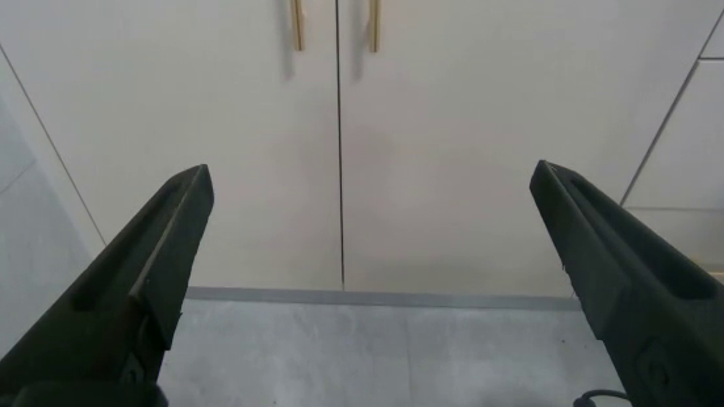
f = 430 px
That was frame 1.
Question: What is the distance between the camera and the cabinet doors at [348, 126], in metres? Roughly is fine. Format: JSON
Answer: {"answer_m": 0.54}

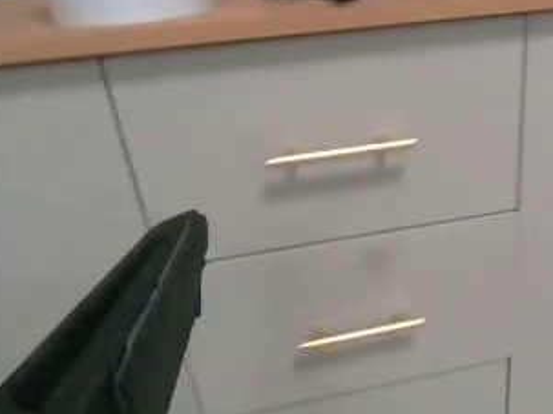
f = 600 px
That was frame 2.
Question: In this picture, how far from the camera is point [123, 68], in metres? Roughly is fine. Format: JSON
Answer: {"answer_m": 0.57}

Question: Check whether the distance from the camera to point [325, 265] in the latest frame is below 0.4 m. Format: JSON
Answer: {"answer": false}

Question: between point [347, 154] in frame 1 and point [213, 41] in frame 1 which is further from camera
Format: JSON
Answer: {"answer": "point [347, 154] in frame 1"}

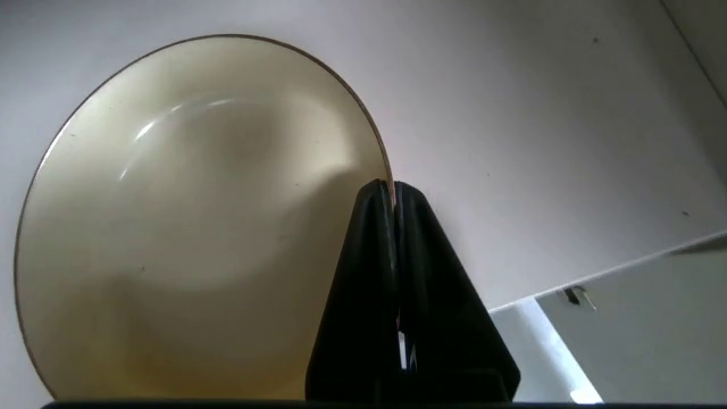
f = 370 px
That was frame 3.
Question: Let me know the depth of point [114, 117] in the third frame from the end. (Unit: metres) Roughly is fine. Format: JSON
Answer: {"answer_m": 0.53}

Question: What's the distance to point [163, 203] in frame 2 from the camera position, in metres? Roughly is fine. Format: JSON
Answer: {"answer_m": 0.63}

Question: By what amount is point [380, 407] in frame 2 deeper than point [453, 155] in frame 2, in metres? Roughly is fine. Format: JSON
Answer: {"answer_m": 0.17}

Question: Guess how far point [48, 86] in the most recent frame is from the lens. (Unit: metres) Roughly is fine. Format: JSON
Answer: {"answer_m": 0.20}

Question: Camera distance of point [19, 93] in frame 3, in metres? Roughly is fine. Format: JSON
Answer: {"answer_m": 0.20}

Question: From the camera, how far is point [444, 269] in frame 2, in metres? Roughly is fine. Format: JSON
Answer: {"answer_m": 0.71}

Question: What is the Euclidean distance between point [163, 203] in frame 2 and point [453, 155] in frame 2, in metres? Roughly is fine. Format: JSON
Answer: {"answer_m": 0.31}

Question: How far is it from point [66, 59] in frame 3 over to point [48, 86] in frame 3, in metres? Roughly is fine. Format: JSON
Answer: {"answer_m": 0.02}

